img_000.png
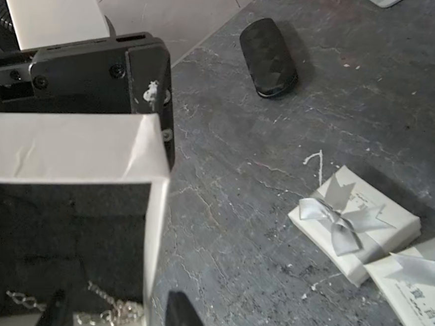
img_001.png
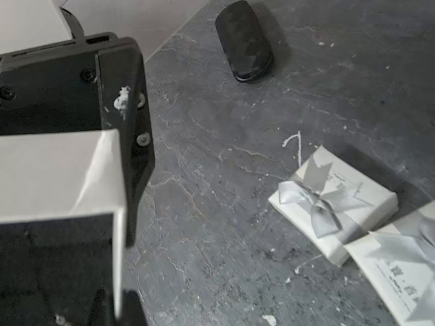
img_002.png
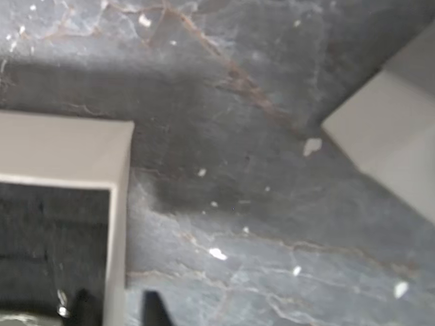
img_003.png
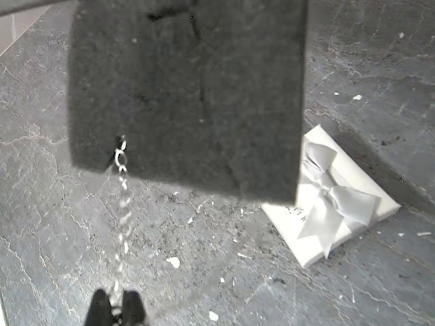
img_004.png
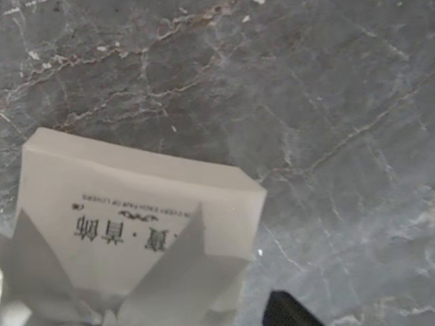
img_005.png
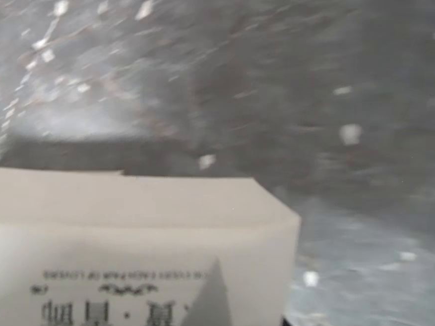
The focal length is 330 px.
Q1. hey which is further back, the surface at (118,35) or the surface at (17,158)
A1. the surface at (17,158)

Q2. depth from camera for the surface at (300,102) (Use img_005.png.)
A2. ~13.1 centimetres

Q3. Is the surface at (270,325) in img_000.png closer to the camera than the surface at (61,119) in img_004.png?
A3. no

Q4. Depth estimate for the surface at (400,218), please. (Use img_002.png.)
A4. ~12.3 centimetres

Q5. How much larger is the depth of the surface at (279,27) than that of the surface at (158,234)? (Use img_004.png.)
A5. ~2.4 centimetres

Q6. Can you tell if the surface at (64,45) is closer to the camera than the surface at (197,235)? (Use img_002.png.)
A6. yes

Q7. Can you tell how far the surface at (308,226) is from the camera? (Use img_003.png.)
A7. ~27.4 centimetres

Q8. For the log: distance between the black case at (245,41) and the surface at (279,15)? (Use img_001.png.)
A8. ~3.9 centimetres

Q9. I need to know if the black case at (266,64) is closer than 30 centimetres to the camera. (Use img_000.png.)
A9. no

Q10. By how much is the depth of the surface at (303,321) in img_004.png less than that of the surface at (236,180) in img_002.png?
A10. 2.1 centimetres

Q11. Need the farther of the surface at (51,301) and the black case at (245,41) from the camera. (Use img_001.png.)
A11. the black case at (245,41)

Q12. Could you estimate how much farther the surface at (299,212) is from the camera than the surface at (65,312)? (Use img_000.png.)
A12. ~29.7 centimetres

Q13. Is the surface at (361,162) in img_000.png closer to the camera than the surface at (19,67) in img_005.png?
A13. no

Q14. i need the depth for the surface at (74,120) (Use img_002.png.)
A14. ~9.7 centimetres

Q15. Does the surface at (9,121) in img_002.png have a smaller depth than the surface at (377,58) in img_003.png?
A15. yes

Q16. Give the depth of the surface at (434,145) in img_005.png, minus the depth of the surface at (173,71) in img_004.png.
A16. 2.0 centimetres

